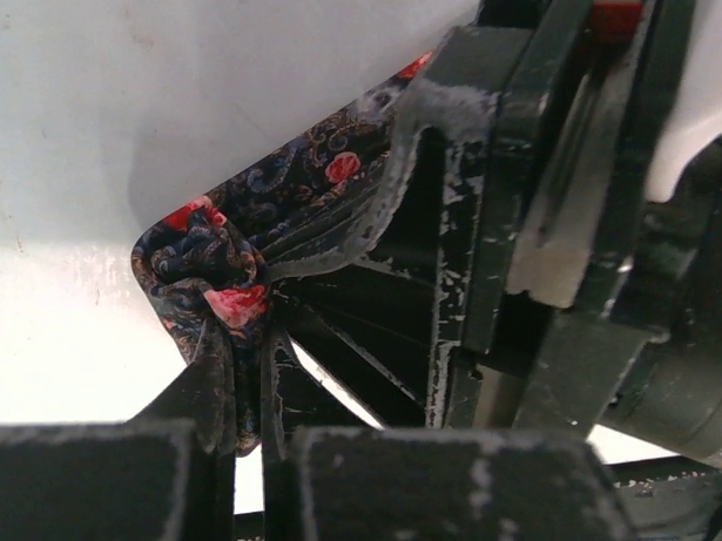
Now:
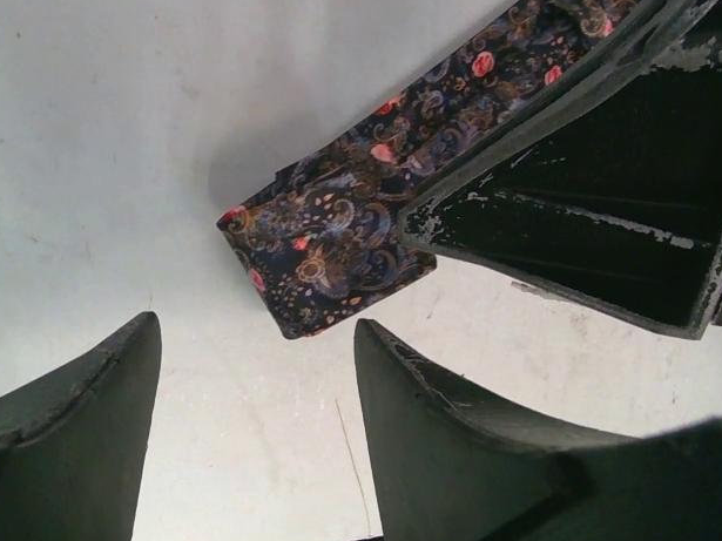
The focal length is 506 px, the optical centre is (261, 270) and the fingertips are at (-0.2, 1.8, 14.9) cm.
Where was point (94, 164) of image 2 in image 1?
[15, 140]
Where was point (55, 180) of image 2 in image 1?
out of view
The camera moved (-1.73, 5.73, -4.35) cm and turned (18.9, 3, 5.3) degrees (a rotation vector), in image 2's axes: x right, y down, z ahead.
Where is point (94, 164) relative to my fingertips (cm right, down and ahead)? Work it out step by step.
Match in image 1: (15, 140)
Lens distortion: small
Corrected for the turn = (15, 140) rotated by (-18.9, -3, -5.3) degrees = (-16, 333)
Parallax in y = 333 − 164 = 169 px
Pixels from centre = 333 − 270 = 63 px
Depth = (focal length × move down − pixels from centre × move ahead) / parallax = (506 × 5.73 − 63 × (-4.35)) / 169 = (2899.38 − (-274.05)) / 169 = 3173.43 / 169 = 18.8 cm
Right of the camera = (x − centre x) × depth / focal length = (94 − 261) × 18.8 / 506 = -6.2 cm
Down from the camera = (y − centre y) × depth / focal length = (164 − 270) × 18.8 / 506 = -3.9 cm
From the fingertips = (right, down, depth) − fingertips = (-6.2, -3.9, 18.8) − (-0.2, 1.8, 14.9) = (-6.0, -5.7, 3.9) cm
If I closed now, would that point be between the fingertips? no
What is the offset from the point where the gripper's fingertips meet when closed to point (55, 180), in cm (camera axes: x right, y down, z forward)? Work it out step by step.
Match in image 1: out of view, so can't triangulate
Estimated depth ≈ 18.5 cm
Right of the camera = (x − centre x) × depth / focal length = (55 − 261) × 18.5 / 506 = -7.5 cm
Down from the camera = (y − centre y) × depth / focal length = (180 − 270) × 18.5 / 506 = -3.3 cm
From the fingertips = (right, down, depth) − fingertips = (-7.5, -3.3, 18.5) − (-0.2, 1.8, 14.9) = (-7.3, -5.1, 3.6) cm
If I closed now, would that point be between the fingertips? no
